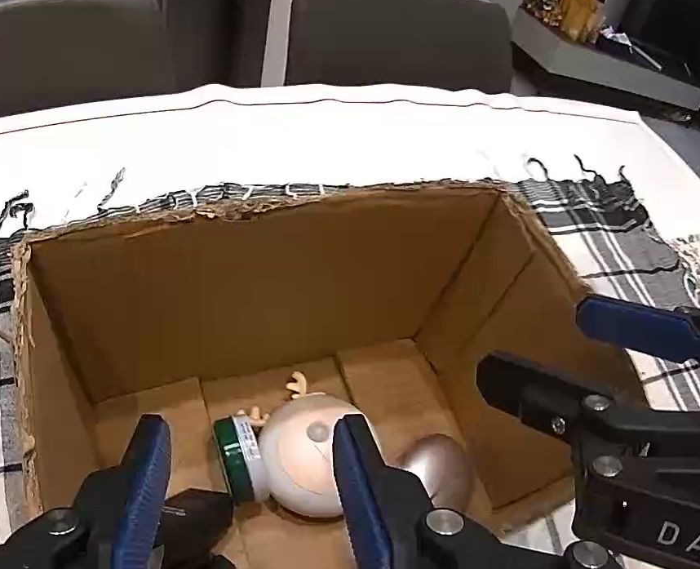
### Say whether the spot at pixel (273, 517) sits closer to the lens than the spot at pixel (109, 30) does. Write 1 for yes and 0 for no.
1

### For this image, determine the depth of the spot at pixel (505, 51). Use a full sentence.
In this image, the depth of the spot at pixel (505, 51) is roughly 0.706m.

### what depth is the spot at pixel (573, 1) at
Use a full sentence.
From the viewpoint of this photo, the spot at pixel (573, 1) is 2.174m away.

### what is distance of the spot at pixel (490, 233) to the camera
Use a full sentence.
In camera coordinates, the spot at pixel (490, 233) has a depth of 0.267m.

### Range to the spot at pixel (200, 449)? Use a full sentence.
The spot at pixel (200, 449) sits 0.263m from the camera.

